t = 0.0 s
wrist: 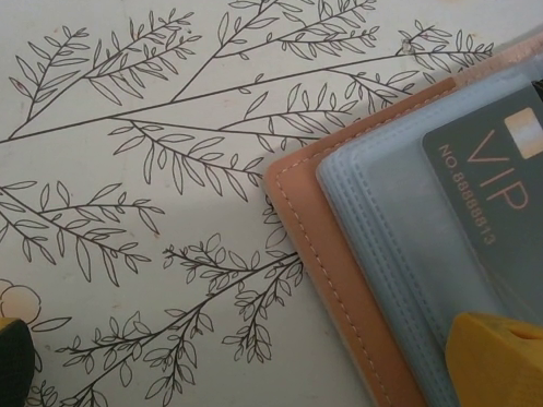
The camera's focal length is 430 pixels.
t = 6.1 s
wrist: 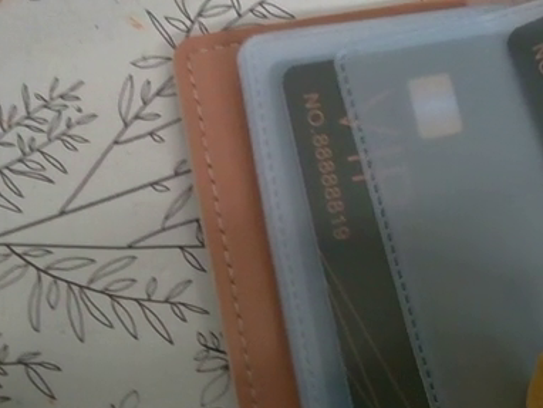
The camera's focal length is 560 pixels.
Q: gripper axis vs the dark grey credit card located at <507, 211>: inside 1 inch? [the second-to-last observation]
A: No
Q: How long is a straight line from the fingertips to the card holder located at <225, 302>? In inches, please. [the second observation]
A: 0.6 inches
